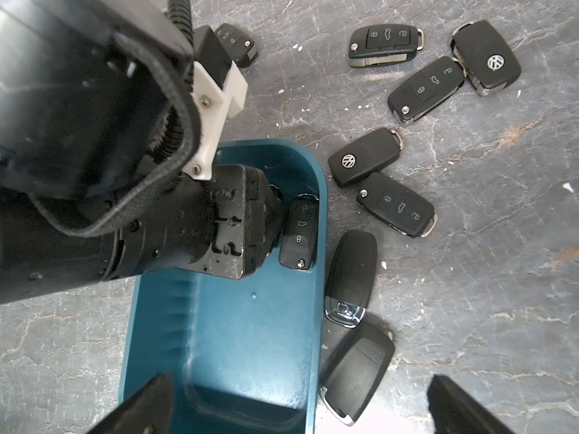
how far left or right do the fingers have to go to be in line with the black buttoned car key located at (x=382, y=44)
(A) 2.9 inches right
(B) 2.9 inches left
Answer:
(A) 2.9 inches right
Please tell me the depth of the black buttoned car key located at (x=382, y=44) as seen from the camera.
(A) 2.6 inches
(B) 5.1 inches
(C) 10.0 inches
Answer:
(C) 10.0 inches
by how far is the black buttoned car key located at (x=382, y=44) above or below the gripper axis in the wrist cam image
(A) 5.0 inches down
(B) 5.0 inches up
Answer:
(B) 5.0 inches up
